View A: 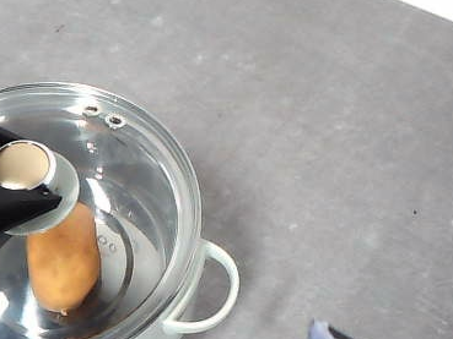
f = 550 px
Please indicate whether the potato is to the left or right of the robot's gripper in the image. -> left
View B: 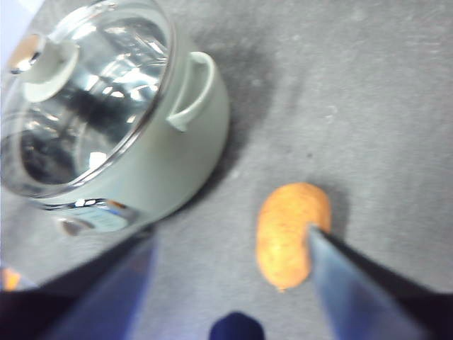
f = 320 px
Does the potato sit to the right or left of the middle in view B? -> right
